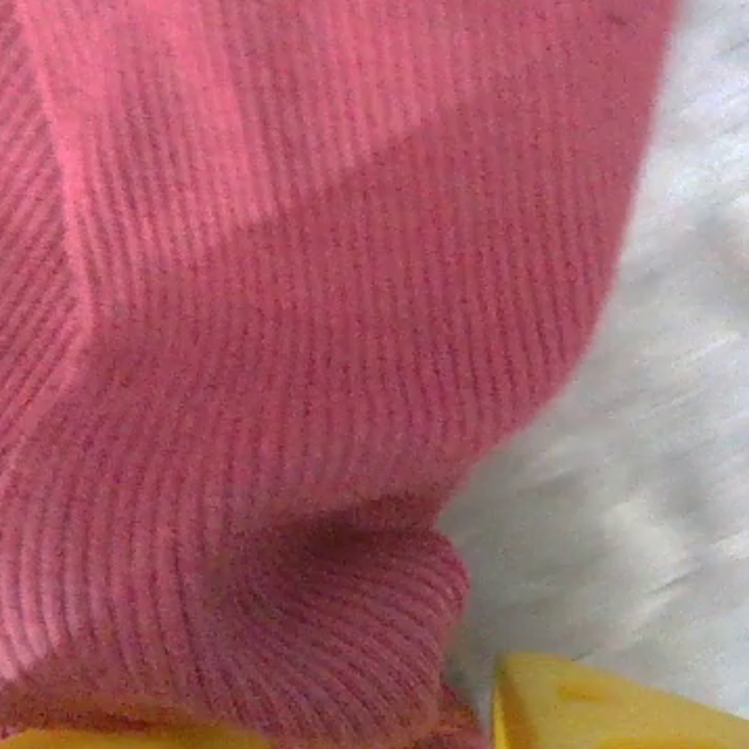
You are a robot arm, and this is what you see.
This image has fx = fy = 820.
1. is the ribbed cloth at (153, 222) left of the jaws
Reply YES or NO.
YES.
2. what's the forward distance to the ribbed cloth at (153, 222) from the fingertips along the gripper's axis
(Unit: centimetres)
Roughly 1.8 cm ahead of the tips.
